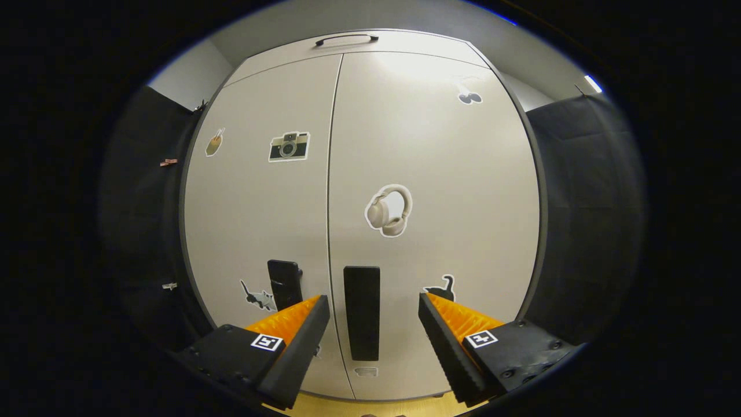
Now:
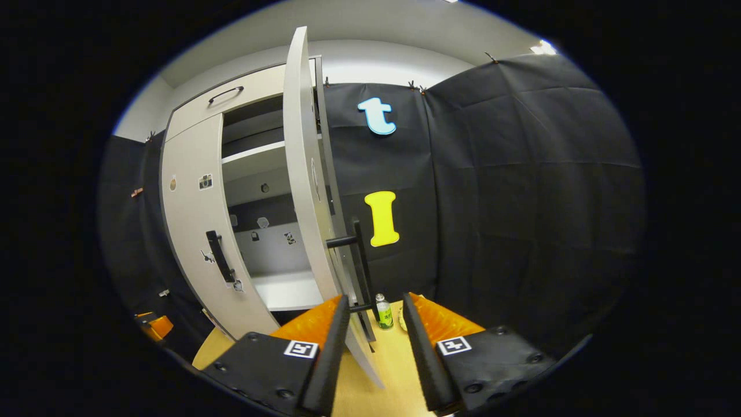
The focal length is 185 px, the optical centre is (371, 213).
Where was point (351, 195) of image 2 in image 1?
hidden
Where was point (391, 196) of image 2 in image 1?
hidden
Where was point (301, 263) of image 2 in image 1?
hidden
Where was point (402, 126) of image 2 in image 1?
hidden
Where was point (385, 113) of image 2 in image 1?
hidden
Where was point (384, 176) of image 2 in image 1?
hidden
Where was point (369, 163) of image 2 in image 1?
hidden
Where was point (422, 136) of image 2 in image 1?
hidden
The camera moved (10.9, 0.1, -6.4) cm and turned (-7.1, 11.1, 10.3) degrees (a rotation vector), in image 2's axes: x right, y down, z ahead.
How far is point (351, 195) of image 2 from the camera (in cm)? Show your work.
In image 1: hidden, so can't triangulate
Depth ≈ 95.6 cm
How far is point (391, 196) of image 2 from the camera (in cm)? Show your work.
In image 1: hidden, so can't triangulate
Depth ≈ 100.6 cm
